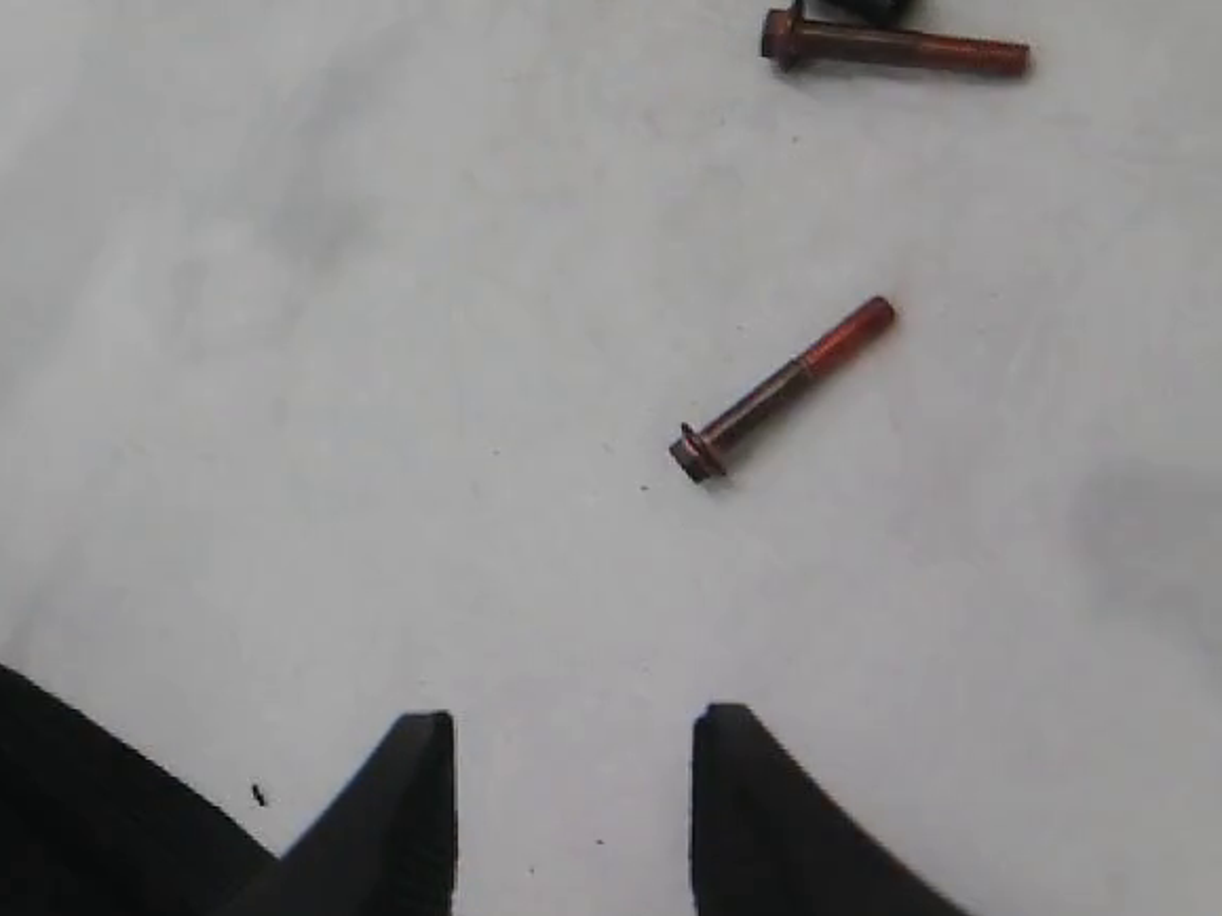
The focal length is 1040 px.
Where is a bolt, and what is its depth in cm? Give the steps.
Pixel: (699, 452)
Edge pixels: (681, 464), (893, 322)
Span in the image = sqrt((893 - 681)^2 + (464 - 322)^2) = 255 px
Physical span: about 7.4 cm
Depth = focal length * physical span / span in the image = 1040 * 7.4 / 255 = 30.2 cm
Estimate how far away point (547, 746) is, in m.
0.319
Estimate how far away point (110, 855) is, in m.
0.366
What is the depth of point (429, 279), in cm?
35.8
